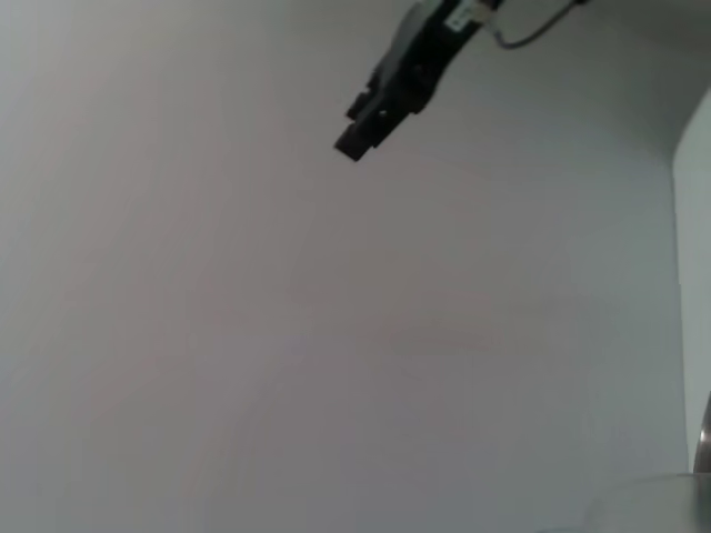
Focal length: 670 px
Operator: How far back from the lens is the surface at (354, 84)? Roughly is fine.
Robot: 70 cm
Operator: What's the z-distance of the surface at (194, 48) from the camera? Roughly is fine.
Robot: 69 cm
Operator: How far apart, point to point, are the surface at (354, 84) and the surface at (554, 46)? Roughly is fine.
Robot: 26 cm
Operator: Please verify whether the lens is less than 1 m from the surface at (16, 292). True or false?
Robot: true
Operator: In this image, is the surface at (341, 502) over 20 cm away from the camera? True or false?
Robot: true
